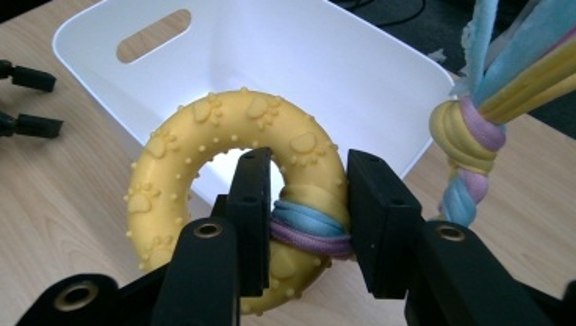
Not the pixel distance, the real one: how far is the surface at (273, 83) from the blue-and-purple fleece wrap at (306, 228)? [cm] 31.9 centimetres
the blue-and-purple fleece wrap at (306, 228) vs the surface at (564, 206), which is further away the surface at (564, 206)
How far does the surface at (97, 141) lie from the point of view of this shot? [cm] 37.1 centimetres
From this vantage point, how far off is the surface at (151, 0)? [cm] 29.2 centimetres
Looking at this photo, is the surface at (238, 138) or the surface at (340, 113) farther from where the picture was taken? the surface at (340, 113)
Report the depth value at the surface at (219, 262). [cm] 6.2 centimetres
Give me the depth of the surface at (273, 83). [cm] 39.1 centimetres
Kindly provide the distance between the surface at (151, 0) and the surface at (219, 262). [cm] 29.9 centimetres
